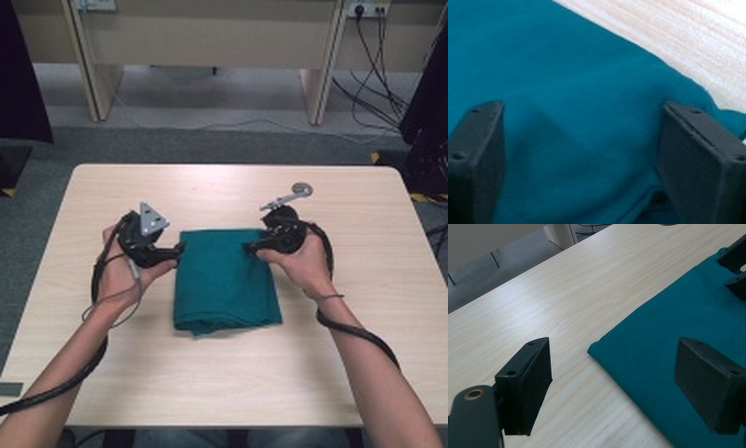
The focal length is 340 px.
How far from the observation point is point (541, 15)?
13.5 centimetres

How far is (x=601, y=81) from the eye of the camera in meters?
0.10

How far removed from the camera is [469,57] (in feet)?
0.43

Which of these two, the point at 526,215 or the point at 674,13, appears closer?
the point at 526,215

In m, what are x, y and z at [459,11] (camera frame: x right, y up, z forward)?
(-0.061, 0.045, 0.146)

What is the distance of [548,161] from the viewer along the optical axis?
9.4 cm

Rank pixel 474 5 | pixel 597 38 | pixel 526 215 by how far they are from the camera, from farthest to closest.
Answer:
pixel 474 5
pixel 597 38
pixel 526 215

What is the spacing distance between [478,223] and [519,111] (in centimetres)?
4.0

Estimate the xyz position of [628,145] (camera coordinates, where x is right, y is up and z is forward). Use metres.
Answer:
(0.008, -0.009, 0.098)

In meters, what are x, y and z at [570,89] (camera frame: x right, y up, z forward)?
(-0.008, 0.007, 0.104)

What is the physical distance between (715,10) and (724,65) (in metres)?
0.03

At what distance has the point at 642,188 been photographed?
99 mm

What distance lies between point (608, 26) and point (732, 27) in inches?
2.18

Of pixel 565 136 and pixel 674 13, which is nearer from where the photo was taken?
pixel 565 136

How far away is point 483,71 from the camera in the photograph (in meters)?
0.12

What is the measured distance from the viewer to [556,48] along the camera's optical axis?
0.12 m

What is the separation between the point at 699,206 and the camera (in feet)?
0.26

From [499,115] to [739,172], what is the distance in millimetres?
56

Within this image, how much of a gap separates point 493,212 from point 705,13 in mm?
134

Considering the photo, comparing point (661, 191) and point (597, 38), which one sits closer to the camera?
point (661, 191)

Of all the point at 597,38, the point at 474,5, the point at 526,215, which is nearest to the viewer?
the point at 526,215

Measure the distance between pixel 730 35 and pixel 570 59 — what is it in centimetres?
8.1

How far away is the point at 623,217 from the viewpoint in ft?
0.32
